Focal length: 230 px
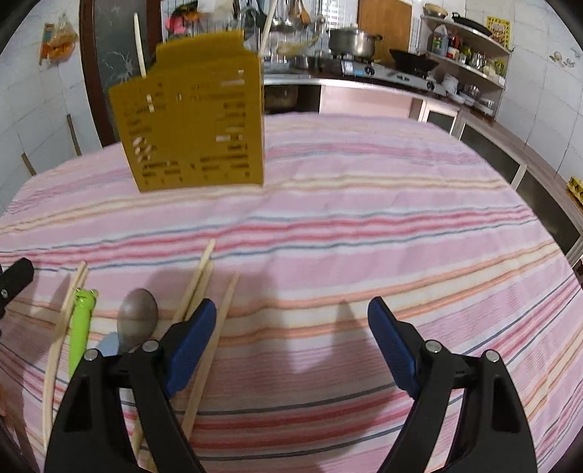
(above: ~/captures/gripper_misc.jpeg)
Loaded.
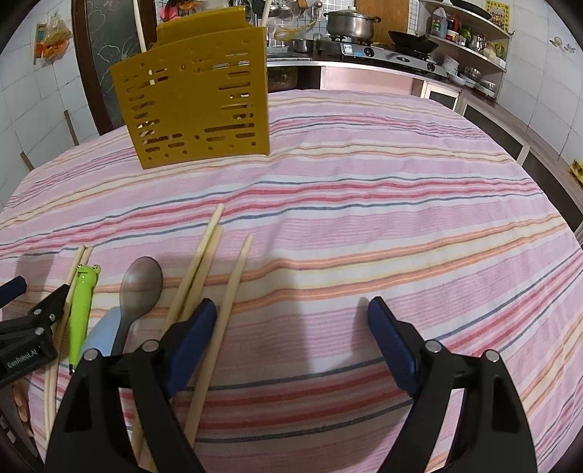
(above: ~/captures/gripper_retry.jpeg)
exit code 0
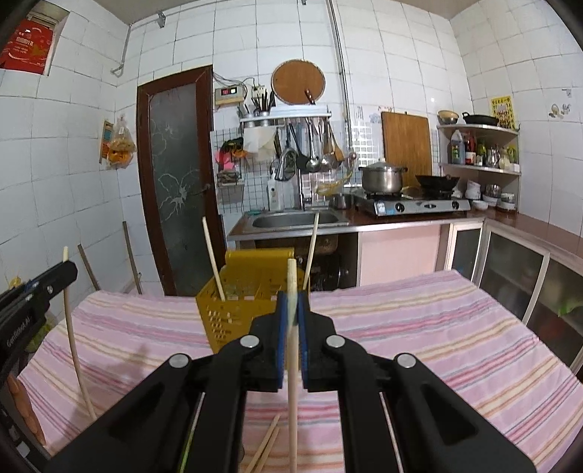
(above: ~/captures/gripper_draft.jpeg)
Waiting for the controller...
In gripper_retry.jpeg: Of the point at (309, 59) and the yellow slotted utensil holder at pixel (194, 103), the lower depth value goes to the yellow slotted utensil holder at pixel (194, 103).
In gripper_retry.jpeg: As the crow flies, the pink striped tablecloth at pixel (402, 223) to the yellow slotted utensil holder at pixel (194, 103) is 205 mm.
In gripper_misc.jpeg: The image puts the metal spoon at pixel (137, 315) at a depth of 124 mm.
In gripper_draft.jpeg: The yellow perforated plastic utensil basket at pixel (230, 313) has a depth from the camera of 282 mm.
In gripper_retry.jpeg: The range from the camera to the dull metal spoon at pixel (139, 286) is 122 mm.
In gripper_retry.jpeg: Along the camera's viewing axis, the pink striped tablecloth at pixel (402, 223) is 156 mm out.
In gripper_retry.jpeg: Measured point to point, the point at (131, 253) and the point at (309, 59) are 994 mm apart.
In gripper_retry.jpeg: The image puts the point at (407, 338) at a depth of 78 mm.
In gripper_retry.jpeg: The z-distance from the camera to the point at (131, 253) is 141 mm.
